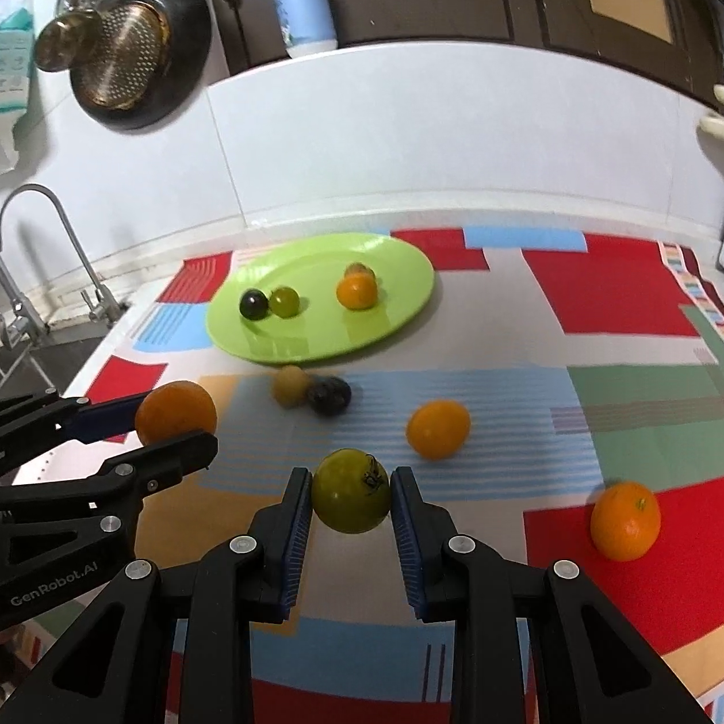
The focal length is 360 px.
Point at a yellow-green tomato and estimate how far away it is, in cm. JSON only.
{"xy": [350, 491], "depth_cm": 10.5}
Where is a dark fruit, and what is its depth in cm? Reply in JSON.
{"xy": [328, 395], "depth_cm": 21.7}
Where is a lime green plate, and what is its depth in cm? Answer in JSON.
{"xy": [311, 265], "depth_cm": 37.3}
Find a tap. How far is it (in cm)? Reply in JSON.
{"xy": [107, 309], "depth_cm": 41.7}
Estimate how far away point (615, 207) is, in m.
0.312
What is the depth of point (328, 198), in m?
0.384
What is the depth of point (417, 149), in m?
0.326
